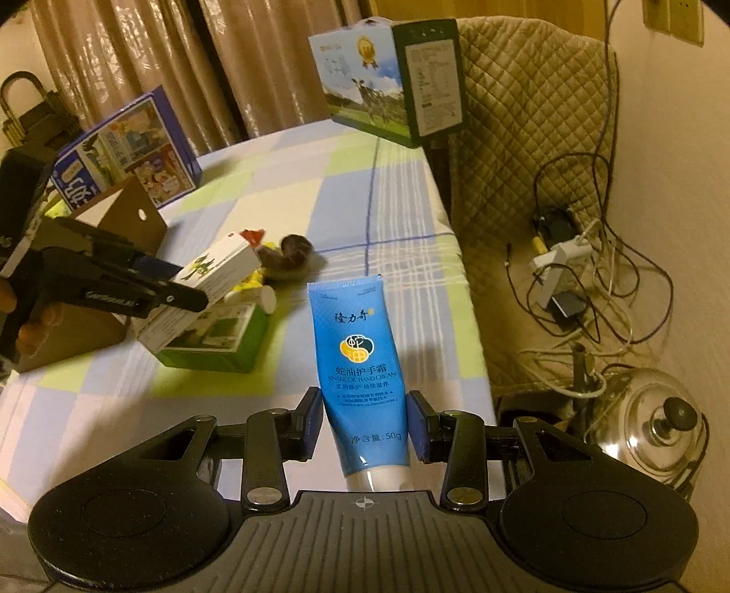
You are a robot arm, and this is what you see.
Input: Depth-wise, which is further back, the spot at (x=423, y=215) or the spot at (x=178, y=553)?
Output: I'd go with the spot at (x=423, y=215).
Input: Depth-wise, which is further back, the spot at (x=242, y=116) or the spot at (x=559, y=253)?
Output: I'd go with the spot at (x=242, y=116).
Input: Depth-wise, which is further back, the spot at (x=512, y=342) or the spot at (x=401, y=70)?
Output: I'd go with the spot at (x=512, y=342).
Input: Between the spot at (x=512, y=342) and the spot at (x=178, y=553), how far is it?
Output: My estimate is 640 mm.
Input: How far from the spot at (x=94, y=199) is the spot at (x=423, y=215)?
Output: Approximately 535 mm.
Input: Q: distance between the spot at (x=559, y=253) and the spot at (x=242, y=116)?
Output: About 1552 mm.
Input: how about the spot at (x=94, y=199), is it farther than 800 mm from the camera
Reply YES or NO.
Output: NO
